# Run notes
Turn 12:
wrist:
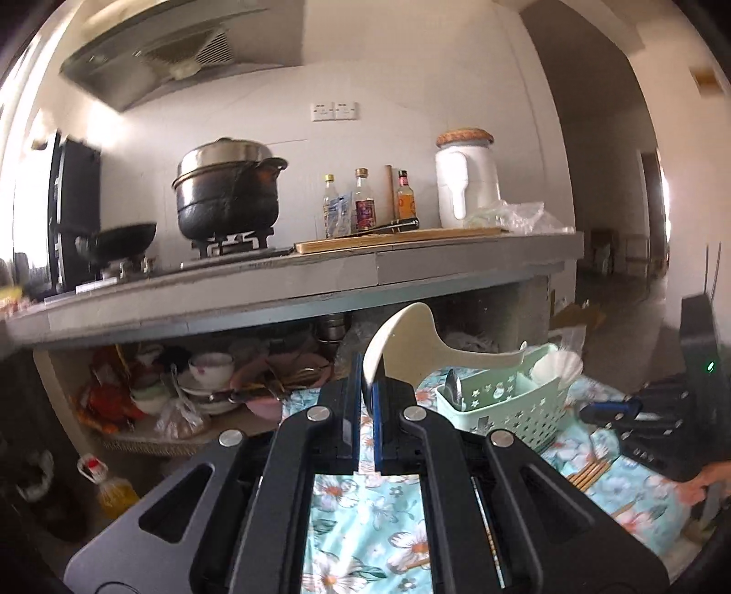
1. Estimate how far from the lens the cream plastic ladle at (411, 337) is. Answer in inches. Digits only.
5.2
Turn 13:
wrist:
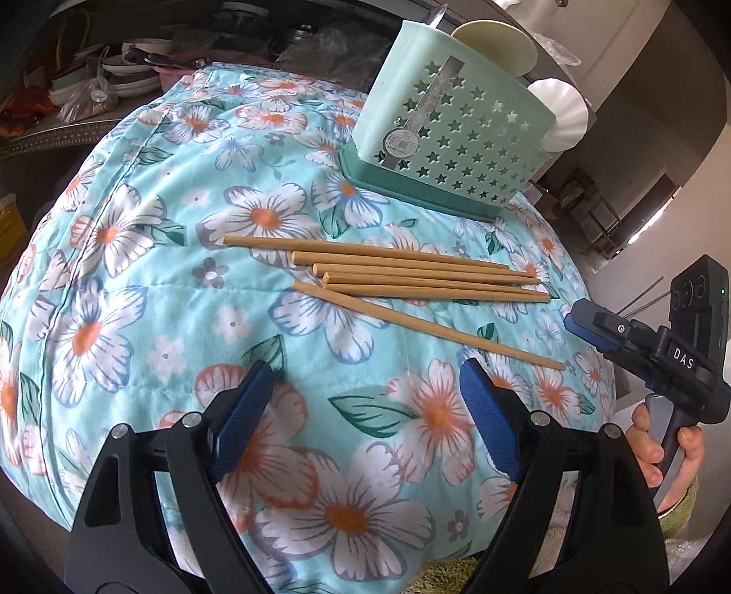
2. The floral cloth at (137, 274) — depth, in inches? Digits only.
4.1
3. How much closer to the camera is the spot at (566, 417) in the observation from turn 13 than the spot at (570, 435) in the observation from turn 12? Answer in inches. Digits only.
4.8
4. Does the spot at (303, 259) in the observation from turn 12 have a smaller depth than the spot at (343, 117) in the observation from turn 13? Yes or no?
no
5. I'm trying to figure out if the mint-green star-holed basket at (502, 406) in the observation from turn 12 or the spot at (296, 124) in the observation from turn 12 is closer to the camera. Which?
mint-green star-holed basket at (502, 406) in the observation from turn 12
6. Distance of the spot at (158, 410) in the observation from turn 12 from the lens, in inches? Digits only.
23.4
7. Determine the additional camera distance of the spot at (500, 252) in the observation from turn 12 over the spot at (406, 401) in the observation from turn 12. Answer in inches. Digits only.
17.5
